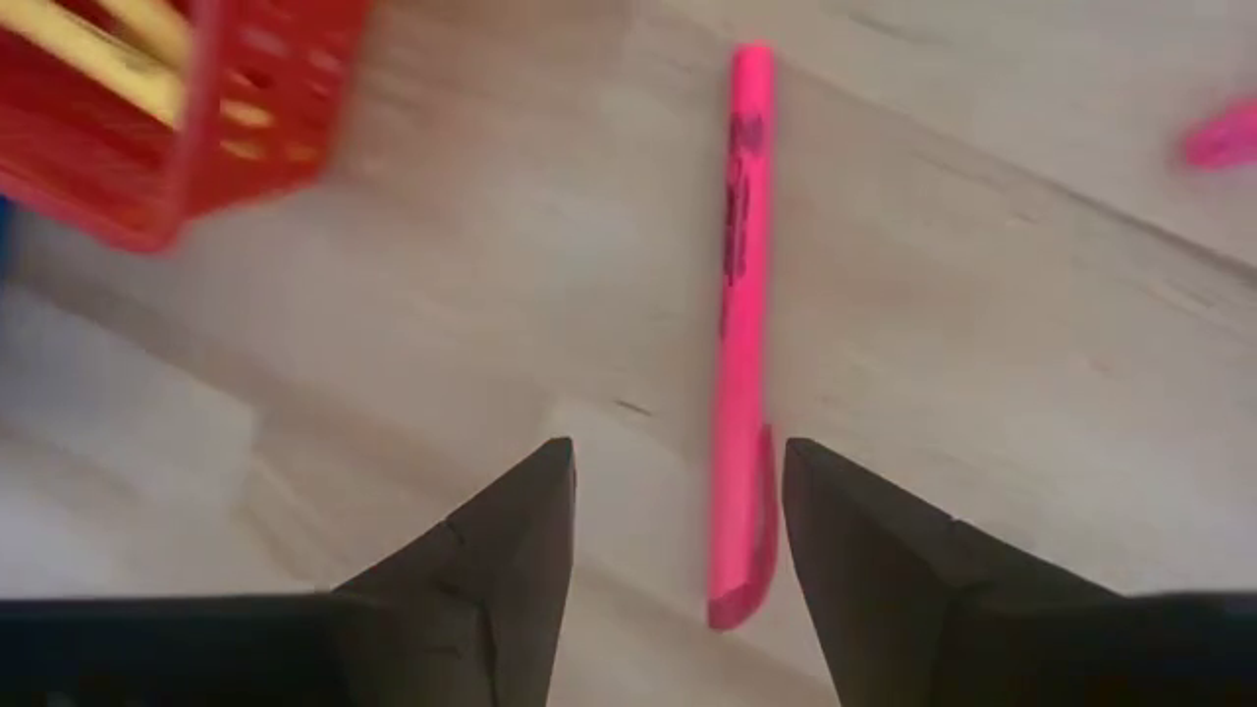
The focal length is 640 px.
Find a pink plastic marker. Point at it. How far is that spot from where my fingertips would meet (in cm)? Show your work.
Where the fingertips would meet: at (684, 465), depth ≈ 10.9 cm
Pink plastic marker: at (743, 480), depth ≈ 15.2 cm
Ahead = object depth − fingertip depth = 15.2 − 10.9 = 4.3 cm
Right of the fingertips ≈ 1.8 cm
Down from the fingertips ≈ 1.1 cm
Straight-line distance = √(ahead² + right² + down²) = √(4.3² + 1.8² + 1.1²) = 4.8 cm
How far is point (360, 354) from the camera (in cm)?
17.5
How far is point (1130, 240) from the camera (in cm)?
13.3
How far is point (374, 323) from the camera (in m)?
0.172
